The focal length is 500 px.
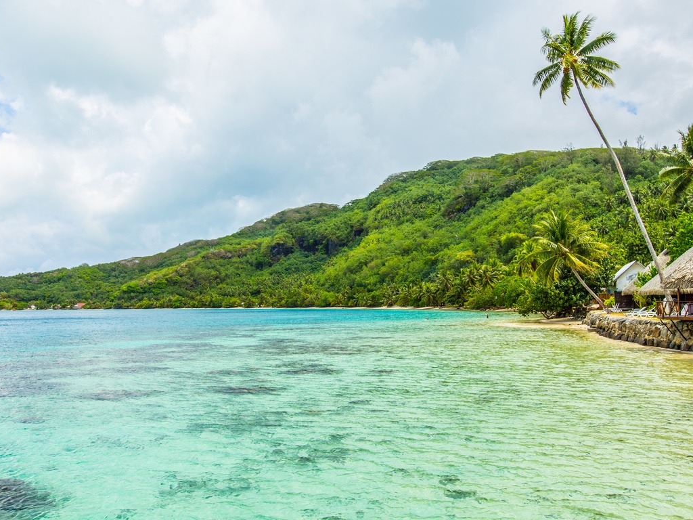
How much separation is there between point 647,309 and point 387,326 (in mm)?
18668

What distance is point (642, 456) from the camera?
6374 millimetres

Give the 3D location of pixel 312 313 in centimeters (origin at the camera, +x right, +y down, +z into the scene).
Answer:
(-556, 864, 7909)

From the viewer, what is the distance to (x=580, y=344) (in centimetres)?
2062

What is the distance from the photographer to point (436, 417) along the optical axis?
8.78m

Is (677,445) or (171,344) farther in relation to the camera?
(171,344)

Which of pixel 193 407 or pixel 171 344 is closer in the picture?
pixel 193 407

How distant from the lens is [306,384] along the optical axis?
12.7 m

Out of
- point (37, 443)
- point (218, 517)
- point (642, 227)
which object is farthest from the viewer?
point (642, 227)

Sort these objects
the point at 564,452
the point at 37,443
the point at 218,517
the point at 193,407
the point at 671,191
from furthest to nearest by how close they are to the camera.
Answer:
the point at 671,191 > the point at 193,407 > the point at 37,443 > the point at 564,452 > the point at 218,517

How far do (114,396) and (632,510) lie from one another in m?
10.9

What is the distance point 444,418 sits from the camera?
8.70 metres

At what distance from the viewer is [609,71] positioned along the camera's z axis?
20.5m

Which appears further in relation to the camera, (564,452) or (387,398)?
(387,398)

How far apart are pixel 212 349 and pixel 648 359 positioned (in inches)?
703

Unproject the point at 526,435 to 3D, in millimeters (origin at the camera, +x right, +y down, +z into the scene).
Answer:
(2669, 2604, 7479)

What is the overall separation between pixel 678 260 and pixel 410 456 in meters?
19.0

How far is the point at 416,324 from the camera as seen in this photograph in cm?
4094

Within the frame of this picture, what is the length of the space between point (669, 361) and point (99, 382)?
55.4ft

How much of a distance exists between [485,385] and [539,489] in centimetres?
655

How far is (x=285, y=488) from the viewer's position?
5.69 metres

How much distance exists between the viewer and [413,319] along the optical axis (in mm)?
49604

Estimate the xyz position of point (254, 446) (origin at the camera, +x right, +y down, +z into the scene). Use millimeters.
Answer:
(-1385, 2782, 7341)
